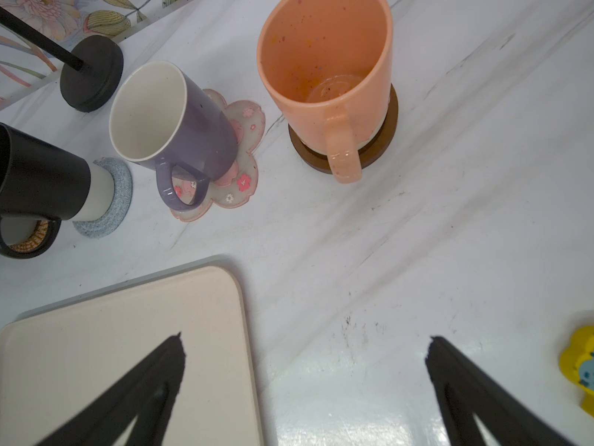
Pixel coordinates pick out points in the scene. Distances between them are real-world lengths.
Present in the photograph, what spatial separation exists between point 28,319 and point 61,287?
57mm

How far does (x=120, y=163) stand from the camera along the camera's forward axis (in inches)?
13.32

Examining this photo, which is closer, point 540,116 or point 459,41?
point 540,116

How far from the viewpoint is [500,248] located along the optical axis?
19.6 cm

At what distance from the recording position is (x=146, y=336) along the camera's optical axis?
0.954ft

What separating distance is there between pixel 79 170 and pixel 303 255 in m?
0.274

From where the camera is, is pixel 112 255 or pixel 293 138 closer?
pixel 293 138

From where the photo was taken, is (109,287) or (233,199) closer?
(233,199)

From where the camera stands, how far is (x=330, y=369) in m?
0.227

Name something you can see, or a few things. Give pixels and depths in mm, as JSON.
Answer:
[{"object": "brown disc", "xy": [385, 142], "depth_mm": 225}]

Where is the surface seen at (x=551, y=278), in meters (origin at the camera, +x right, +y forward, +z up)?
(0.191, 0.183, -0.038)

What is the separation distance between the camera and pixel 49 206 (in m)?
0.273

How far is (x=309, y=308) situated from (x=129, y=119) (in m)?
0.239

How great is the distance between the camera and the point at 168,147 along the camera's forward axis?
0.670 feet

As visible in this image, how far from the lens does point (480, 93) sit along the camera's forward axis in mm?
213

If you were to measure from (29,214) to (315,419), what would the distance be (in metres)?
0.340

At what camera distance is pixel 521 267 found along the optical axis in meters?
0.190

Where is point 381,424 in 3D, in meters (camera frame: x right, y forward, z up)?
(0.069, 0.209, -0.153)
